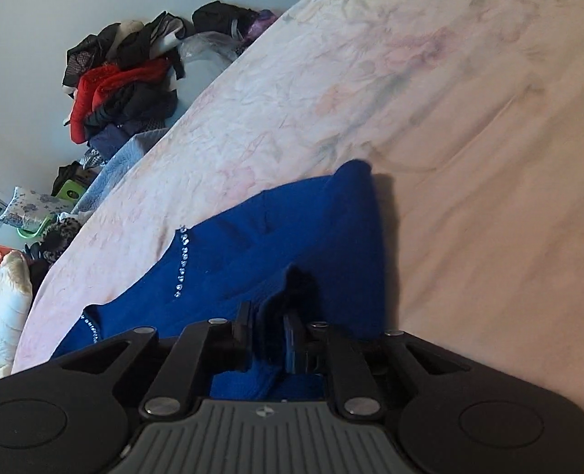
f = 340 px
Tell me the distance between the camera and the spot near 291,237.
Around 0.188 m

how far away is the bed near 473,105 from the camera in this shot
Around 0.163 m

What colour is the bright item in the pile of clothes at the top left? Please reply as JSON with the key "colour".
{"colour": "red"}

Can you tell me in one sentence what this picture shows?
A dark blue piece of fabric, apparently a garment, lies on a pale, wrinkled sheet in front of a black gripper, with a pile of other clothes in the upper left.

